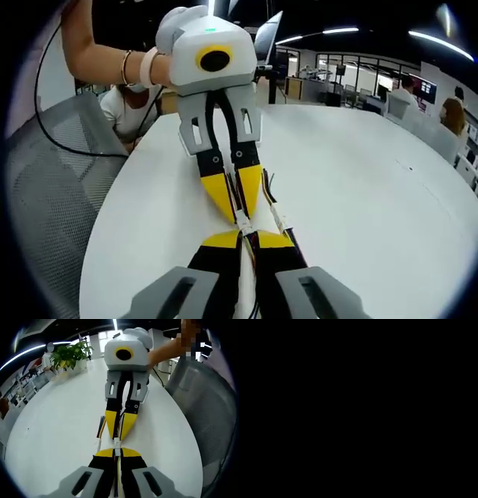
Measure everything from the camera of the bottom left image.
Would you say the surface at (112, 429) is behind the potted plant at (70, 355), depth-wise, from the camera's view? no
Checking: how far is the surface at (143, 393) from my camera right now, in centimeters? 12.6
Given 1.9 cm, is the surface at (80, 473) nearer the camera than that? no
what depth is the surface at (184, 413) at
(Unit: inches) 8.5
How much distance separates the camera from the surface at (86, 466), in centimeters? 10.7
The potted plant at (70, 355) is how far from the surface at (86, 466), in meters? 0.675
